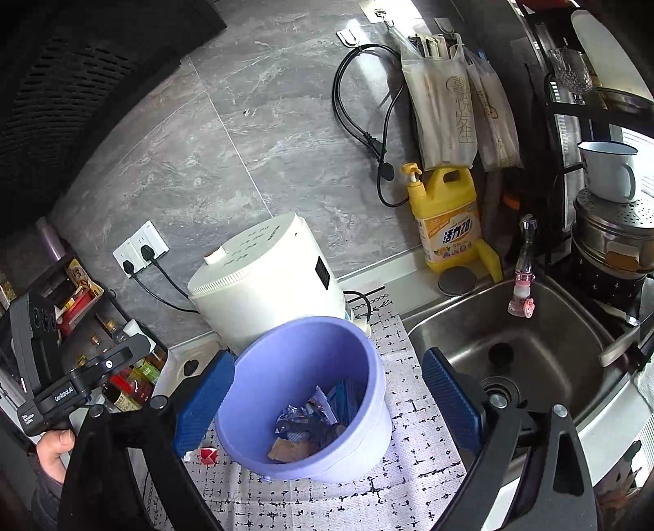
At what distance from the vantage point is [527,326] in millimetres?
410

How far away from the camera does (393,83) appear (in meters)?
0.36

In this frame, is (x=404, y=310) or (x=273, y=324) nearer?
(x=273, y=324)

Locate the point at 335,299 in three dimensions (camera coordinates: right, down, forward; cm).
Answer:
(1.4, 3.1, 41.2)

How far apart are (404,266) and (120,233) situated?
710 millimetres

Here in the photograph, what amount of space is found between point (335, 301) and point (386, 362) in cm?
13.7

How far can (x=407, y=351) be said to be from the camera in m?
0.41

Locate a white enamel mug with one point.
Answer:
(609,171)

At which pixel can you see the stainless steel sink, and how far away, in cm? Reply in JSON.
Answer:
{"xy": [511, 339], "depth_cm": 43.6}

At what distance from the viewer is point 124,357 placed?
0.433 feet

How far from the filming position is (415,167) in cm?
39.6

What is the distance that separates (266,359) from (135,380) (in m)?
0.51

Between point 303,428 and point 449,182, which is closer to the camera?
point 303,428

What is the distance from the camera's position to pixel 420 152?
0.44 metres

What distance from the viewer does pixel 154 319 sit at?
1.975 ft

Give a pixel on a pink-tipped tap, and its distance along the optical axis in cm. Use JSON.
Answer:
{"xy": [523, 282], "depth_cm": 29.5}

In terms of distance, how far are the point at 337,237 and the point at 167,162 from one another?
0.41m

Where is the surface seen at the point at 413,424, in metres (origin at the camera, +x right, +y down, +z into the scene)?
(0.120, 0.201, 0.294)

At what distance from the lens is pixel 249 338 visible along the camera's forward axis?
1.135ft

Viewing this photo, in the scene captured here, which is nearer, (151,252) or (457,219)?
(457,219)
